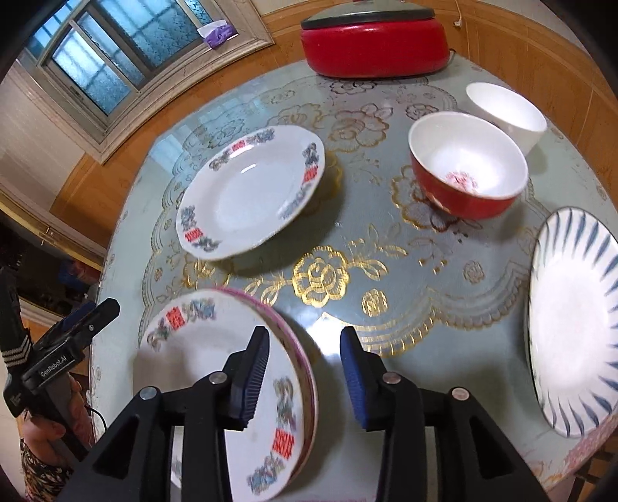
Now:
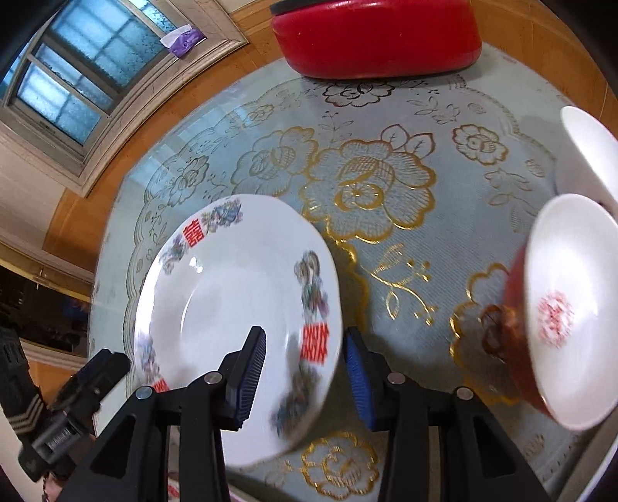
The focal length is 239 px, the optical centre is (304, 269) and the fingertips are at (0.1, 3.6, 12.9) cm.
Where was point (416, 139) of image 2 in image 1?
[381, 110]
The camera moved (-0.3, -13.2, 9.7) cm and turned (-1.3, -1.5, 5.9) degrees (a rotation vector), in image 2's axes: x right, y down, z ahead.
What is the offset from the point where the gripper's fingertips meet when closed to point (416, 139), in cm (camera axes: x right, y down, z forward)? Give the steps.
In image 1: (381, 110)
Lens distortion: too large to triangulate
Depth by eye ~ 16.9 cm
Right of the camera ~ 9.8 cm
Down from the camera ~ -11.5 cm
From the fingertips = (right, down, depth) - fingertips = (9.8, -11.5, 16.9) - (0.1, 3.6, 12.9) = (9.7, -15.1, 4.0) cm
Would the fingertips close on that exact spot? no
